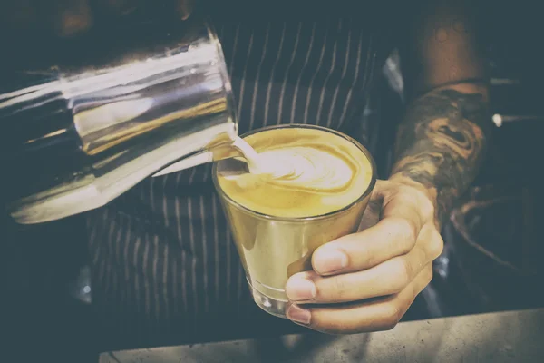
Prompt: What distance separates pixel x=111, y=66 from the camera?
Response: 0.277 m

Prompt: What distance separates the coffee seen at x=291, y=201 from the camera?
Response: 0.344 m

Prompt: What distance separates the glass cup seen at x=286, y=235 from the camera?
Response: 0.325 m

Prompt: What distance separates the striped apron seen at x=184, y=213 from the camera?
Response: 0.470 m

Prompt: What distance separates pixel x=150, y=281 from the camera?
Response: 0.499 m

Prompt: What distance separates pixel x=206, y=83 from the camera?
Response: 0.285 m

